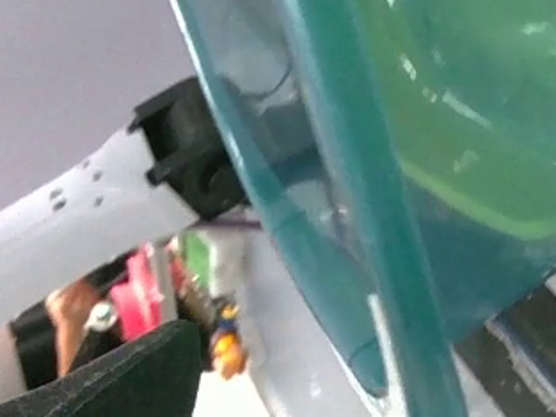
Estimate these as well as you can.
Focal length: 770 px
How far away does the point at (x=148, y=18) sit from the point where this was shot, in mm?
That's 782 mm.
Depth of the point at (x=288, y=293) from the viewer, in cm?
82.6 cm from the camera.
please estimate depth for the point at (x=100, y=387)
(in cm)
Roughly 10.9 cm.
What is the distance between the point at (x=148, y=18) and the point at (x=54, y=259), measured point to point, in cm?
Just about 33.8 cm.
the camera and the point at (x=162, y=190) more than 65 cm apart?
no
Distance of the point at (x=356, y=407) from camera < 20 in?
no
